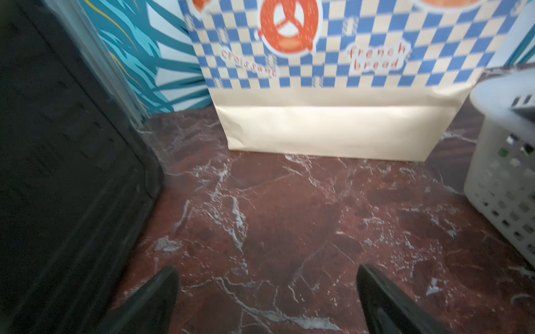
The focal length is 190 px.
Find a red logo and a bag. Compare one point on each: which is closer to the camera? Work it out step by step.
Red logo: pixel (290, 20), depth ≈ 16.0 cm
Bag: pixel (337, 78), depth ≈ 18.9 cm
Compare the depths: 16.0 < 18.9
Closer: red logo
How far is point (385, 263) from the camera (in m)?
0.175
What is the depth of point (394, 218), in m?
0.202
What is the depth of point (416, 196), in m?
0.216
